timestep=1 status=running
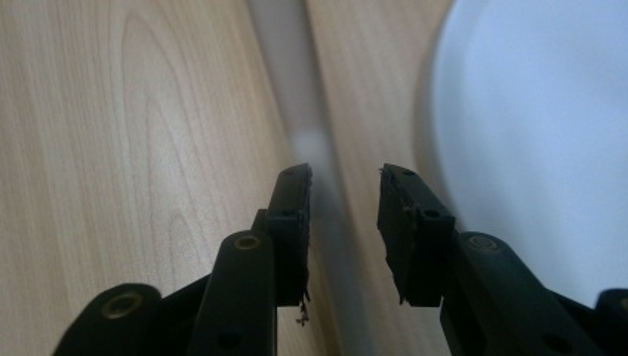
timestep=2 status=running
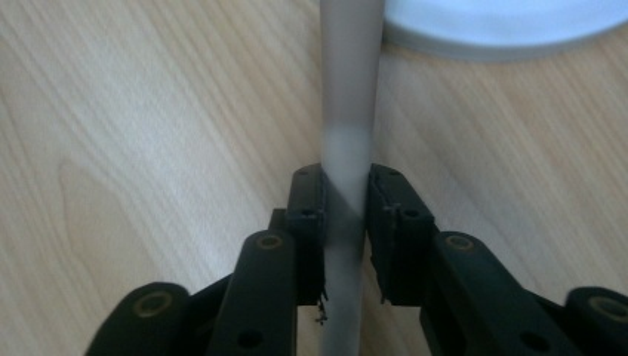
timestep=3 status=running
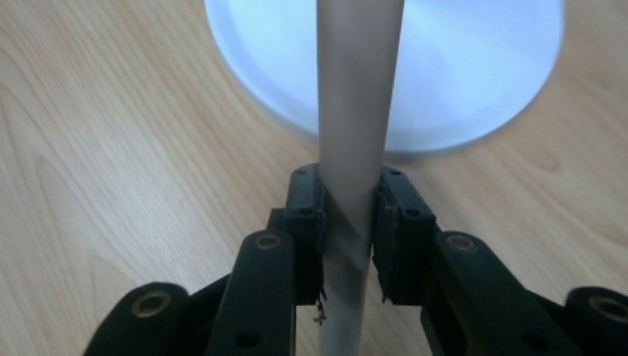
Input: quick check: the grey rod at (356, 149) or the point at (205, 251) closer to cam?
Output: the grey rod at (356, 149)
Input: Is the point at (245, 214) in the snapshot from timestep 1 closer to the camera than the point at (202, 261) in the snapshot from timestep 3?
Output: yes
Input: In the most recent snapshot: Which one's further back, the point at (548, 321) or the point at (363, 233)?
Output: the point at (363, 233)
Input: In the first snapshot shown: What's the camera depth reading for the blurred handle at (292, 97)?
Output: approximately 137 millimeters
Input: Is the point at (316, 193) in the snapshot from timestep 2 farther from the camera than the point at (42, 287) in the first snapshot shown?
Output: no
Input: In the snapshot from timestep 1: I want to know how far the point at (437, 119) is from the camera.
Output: approximately 127 millimeters
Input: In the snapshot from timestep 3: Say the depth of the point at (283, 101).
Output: approximately 166 millimeters
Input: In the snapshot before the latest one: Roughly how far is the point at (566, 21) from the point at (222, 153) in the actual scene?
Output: approximately 132 millimeters
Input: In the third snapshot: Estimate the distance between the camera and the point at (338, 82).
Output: approximately 69 millimeters
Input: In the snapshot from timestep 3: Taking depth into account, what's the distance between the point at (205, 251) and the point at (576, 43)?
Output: approximately 248 millimeters
